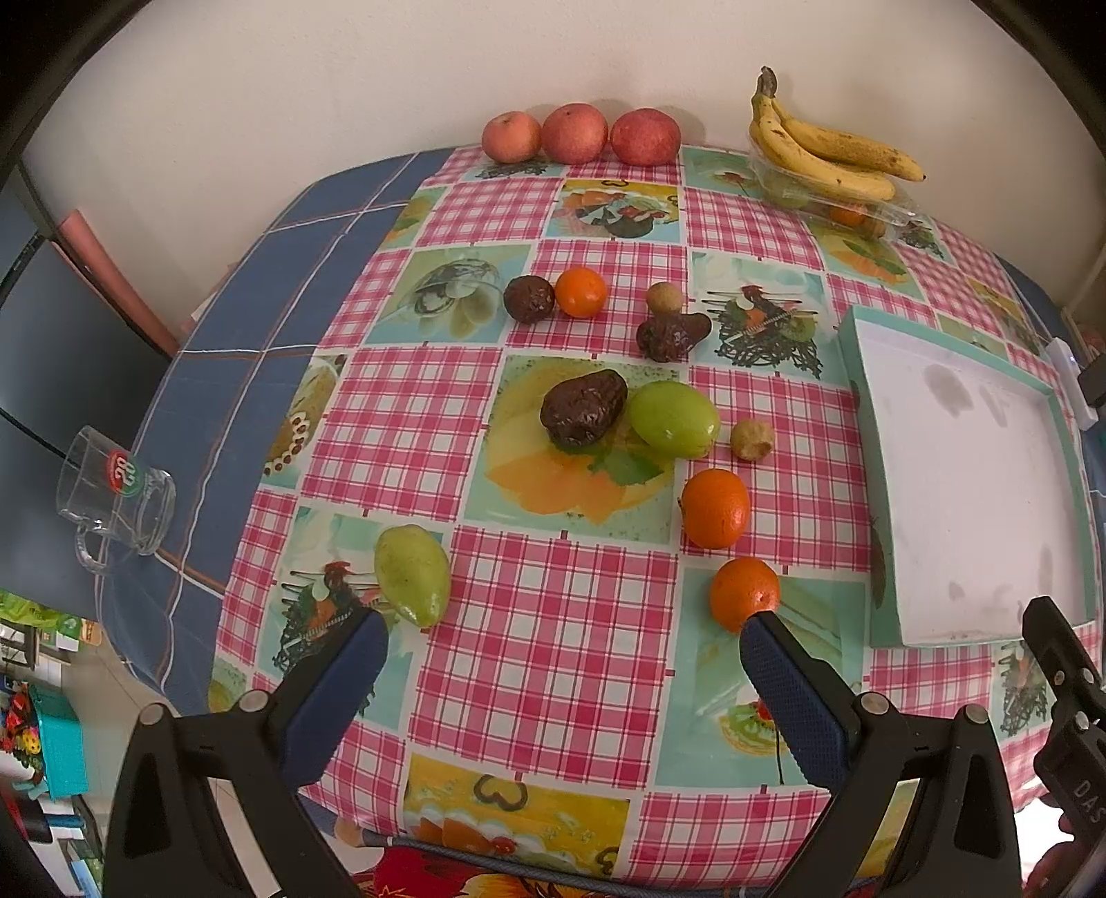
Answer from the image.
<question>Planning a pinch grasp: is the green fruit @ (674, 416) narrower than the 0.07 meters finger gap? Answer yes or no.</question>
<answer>Yes</answer>
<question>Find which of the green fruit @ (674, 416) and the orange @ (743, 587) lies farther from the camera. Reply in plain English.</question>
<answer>Comparing the orange @ (743, 587) and the green fruit @ (674, 416), the more distant object is the green fruit.</answer>
